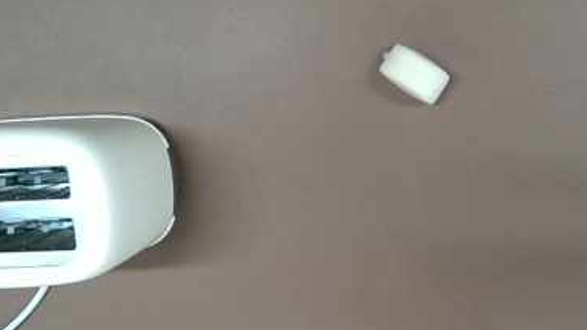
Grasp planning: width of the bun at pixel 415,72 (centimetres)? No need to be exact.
4
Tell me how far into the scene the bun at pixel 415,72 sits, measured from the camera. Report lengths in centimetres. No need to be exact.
58
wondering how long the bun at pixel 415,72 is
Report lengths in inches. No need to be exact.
3
